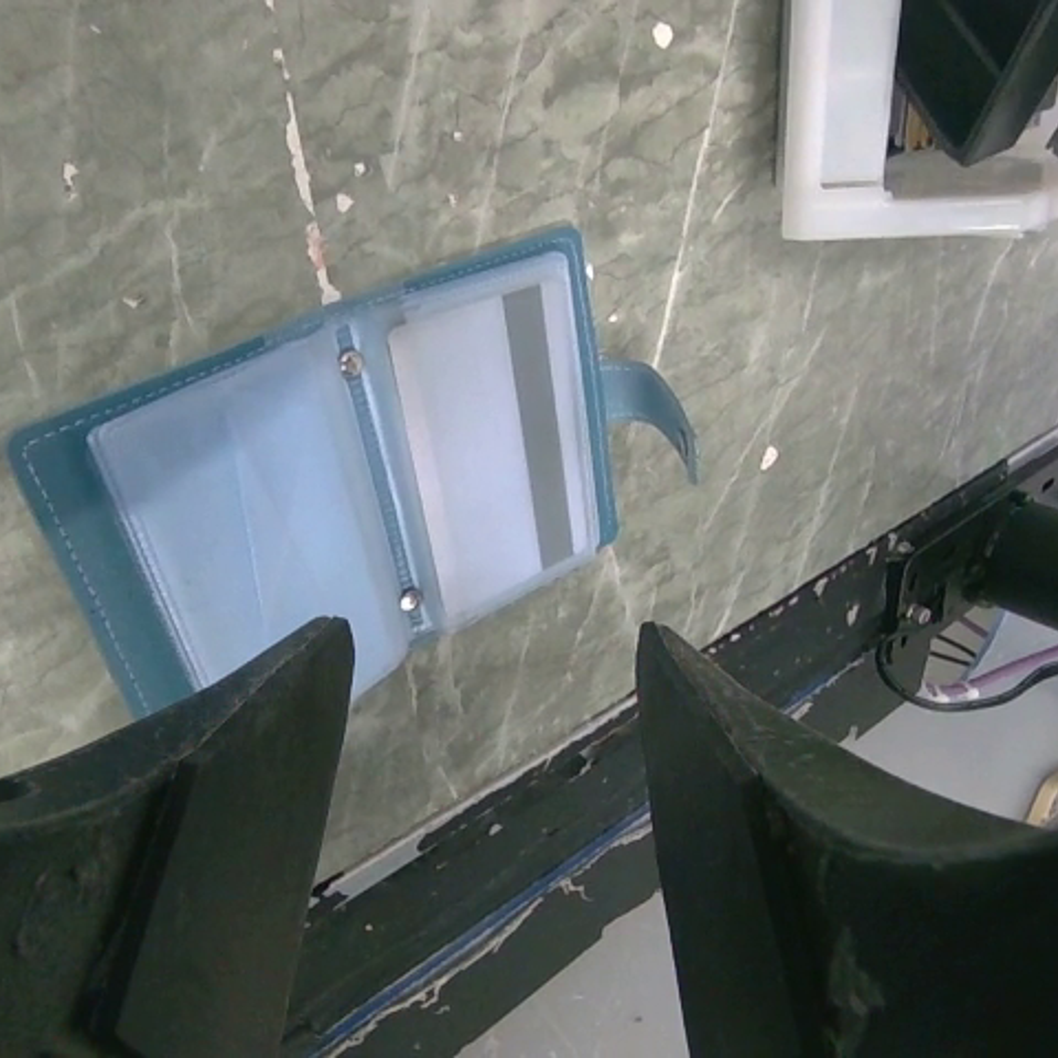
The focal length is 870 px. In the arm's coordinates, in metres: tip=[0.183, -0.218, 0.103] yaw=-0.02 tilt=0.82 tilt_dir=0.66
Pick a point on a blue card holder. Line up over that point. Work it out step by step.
Blue card holder: pixel (389, 463)
Where the gripper would land: (320, 512)
Gap right in the image ≈ 0.022 m
Gap up in the image ≈ 0.006 m
Image right, in the arm's axes = (cos(yaw), sin(yaw)) = (cos(-0.02), sin(-0.02)) = (1.000, -0.020)
Image up, in the arm's axes = (-sin(yaw), cos(yaw)) = (0.020, 1.000)
Move = gap right × image right + gap up × image up = 0.022 × (1.000, -0.020) + 0.006 × (0.020, 1.000) = (0.022, 0.006) m
Target = tip + move = (0.183, -0.218) + (0.022, 0.006) = (0.205, -0.212) m
Distance to move = √(0.022² + 0.006²) = 0.023 m
Lined up already (within 0.02 m)? 0.023 ≥ 0.02, so no
